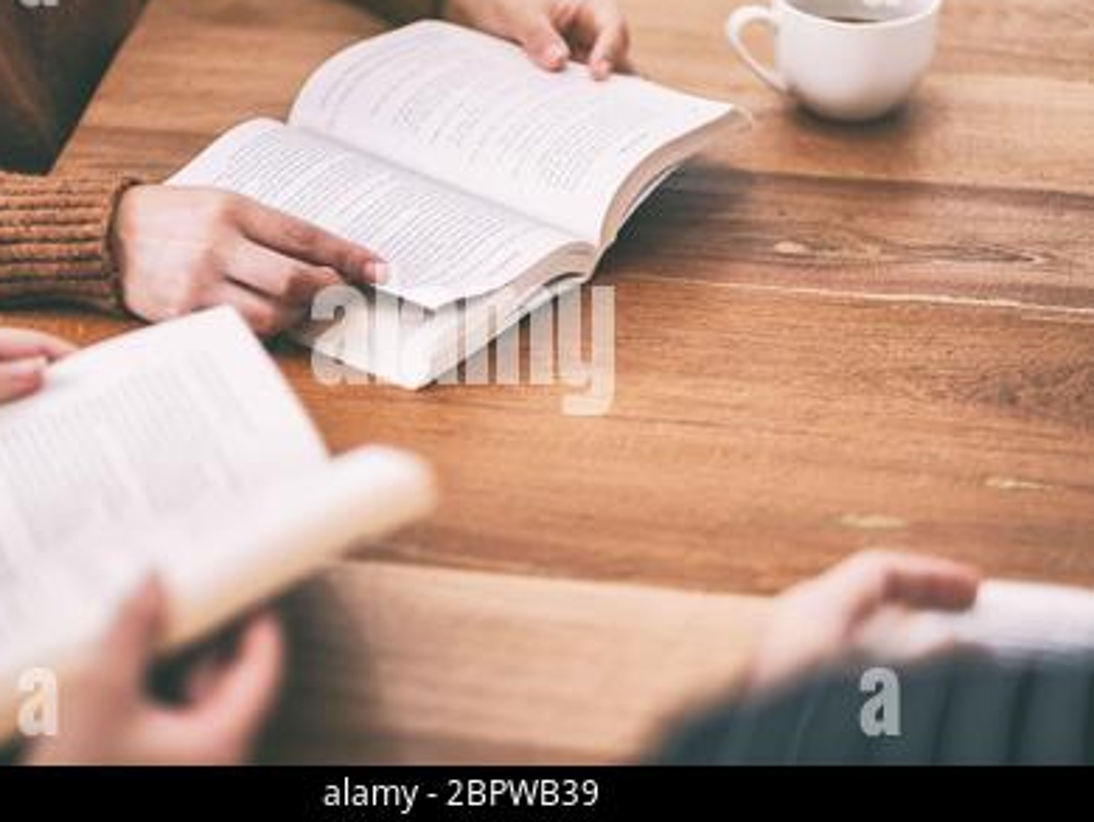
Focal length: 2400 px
(1) What's the biggest dimension of the open book @ column 458, row 180, in centimeters? Number only.
Solution: 27.2
(2) camera to the white coffee cup distance pls
Measure in centimeters. Number only.
Solution: 116.3
